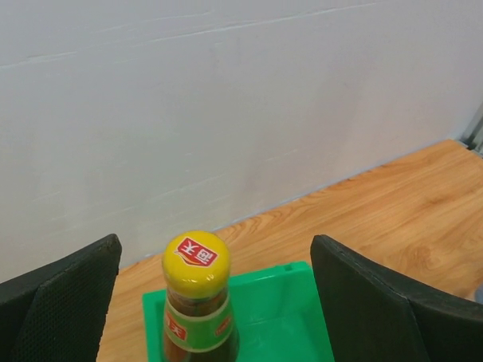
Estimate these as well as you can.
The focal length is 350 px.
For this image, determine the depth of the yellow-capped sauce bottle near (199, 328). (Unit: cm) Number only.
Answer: 18
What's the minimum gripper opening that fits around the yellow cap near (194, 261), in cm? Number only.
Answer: 3
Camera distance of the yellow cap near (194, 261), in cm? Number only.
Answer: 16
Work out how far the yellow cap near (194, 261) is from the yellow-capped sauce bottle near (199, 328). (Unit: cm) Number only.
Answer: 4
